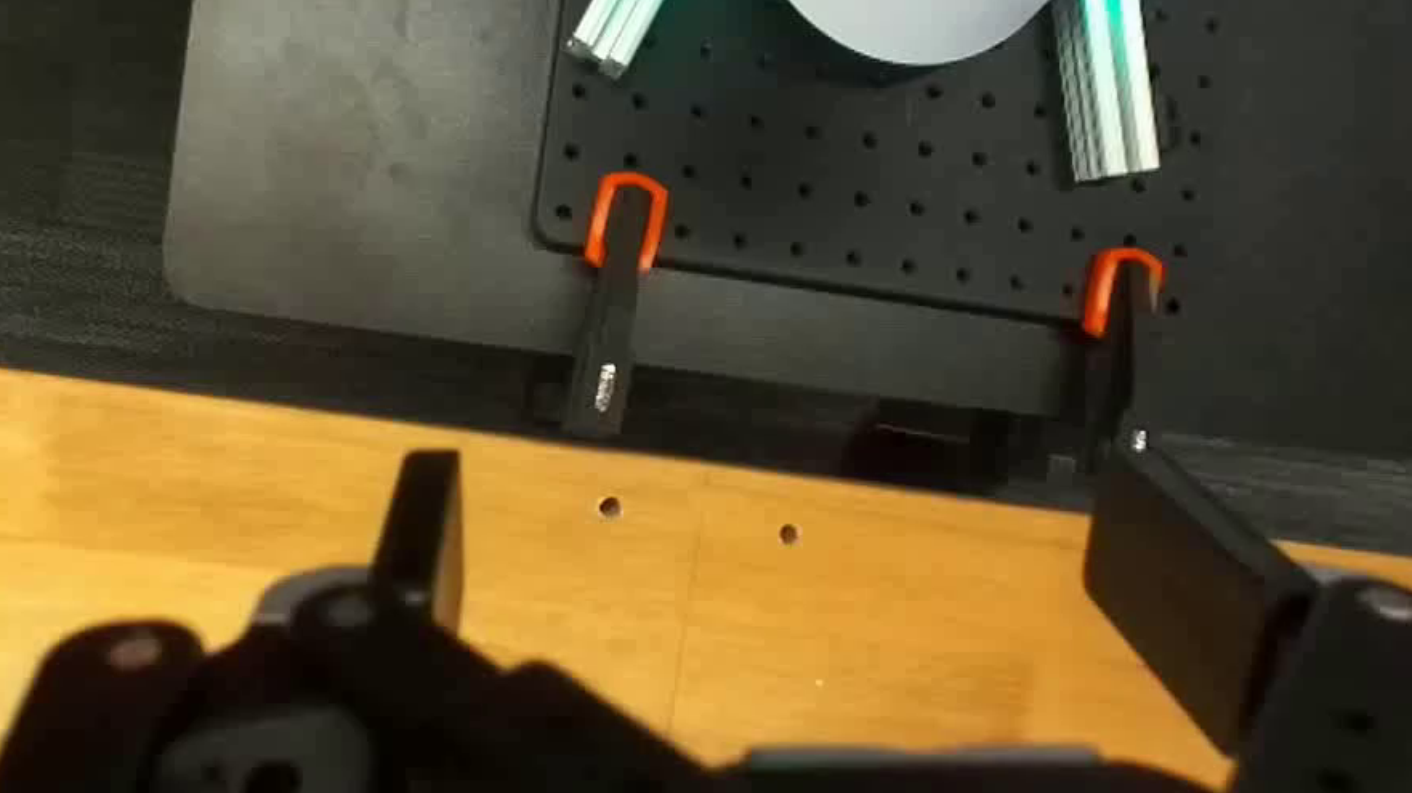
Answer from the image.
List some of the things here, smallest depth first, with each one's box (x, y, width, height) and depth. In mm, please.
- orange black clamp: [563, 171, 105, 268]; 501 mm
- orange black clamp: [1080, 247, 87, 219]; 533 mm

